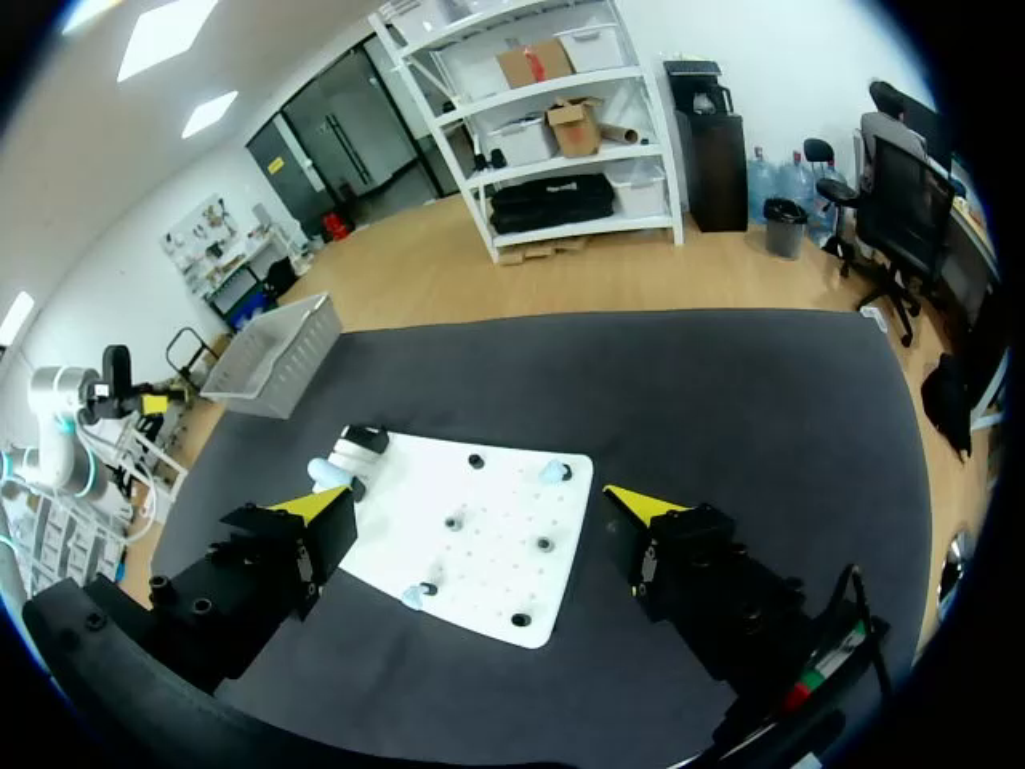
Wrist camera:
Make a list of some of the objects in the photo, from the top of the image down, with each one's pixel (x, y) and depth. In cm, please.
- cardboard box: [577, 130], 119.2 cm
- white plastic storage bin: [527, 140], 135.8 cm
- white metal shelf: [610, 151], 127.1 cm
- white plastic storage bin: [639, 188], 142.2 cm
- white metal shelf: [617, 221], 158.9 cm
- white plastic storage bin: [305, 364], 51.5 cm
- light blue plastic piece: [322, 471], 30.1 cm
- light blue plastic piece: [554, 471], 26.4 cm
- white perforated board: [495, 531], 25.2 cm

